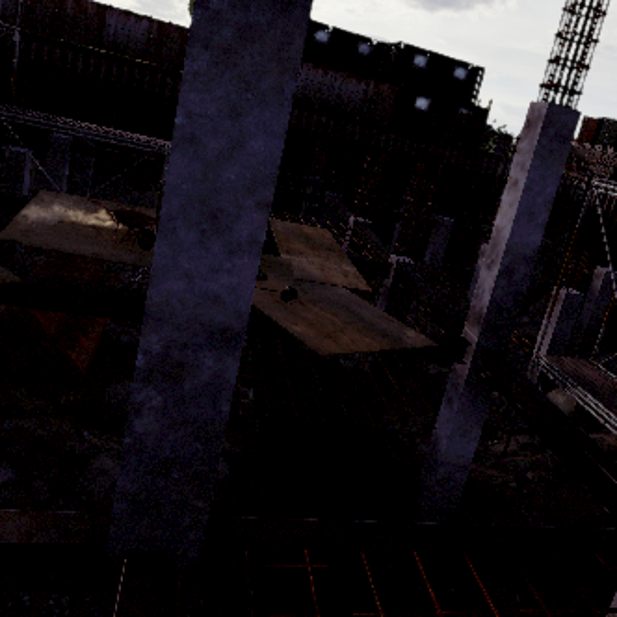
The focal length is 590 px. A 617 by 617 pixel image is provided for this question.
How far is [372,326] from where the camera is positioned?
979 centimetres

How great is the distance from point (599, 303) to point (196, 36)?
21819 millimetres

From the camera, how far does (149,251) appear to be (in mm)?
10948

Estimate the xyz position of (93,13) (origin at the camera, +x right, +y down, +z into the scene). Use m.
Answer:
(-10.73, -15.09, 31.31)

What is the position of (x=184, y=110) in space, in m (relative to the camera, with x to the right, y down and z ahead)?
(-0.66, -1.10, 3.35)

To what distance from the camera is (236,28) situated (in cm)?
324

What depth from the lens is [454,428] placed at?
10.4 meters

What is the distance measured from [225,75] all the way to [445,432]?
8.59m

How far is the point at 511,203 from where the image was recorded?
9.31m

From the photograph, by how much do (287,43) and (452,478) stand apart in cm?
918

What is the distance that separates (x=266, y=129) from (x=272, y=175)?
0.27 metres

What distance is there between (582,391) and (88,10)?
30.9 m

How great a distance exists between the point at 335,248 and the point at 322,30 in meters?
27.8

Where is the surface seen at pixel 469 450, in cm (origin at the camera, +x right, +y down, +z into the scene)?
(294, 255, 1060)

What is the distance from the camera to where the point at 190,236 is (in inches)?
142

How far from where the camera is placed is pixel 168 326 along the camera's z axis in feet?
12.4

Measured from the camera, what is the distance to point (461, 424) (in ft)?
34.1

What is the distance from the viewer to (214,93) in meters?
3.34
